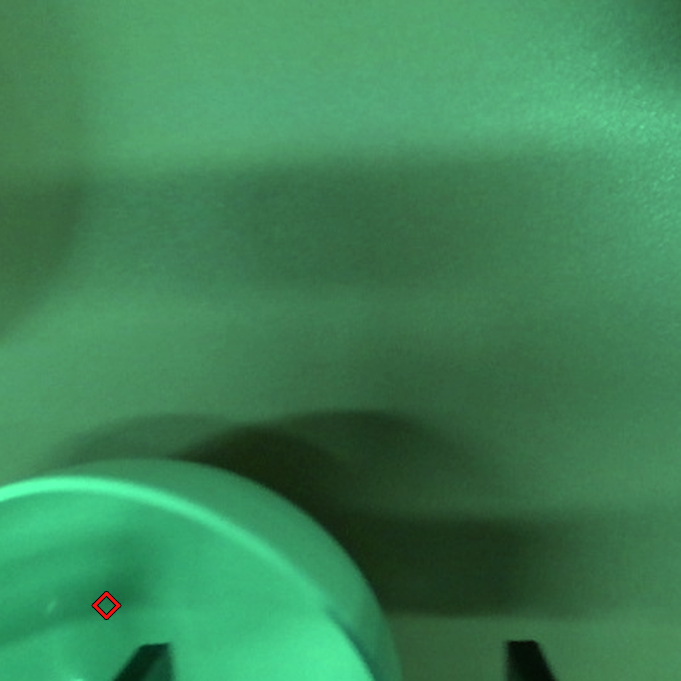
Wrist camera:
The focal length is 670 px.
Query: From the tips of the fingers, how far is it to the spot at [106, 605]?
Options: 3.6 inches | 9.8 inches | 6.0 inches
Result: 3.6 inches
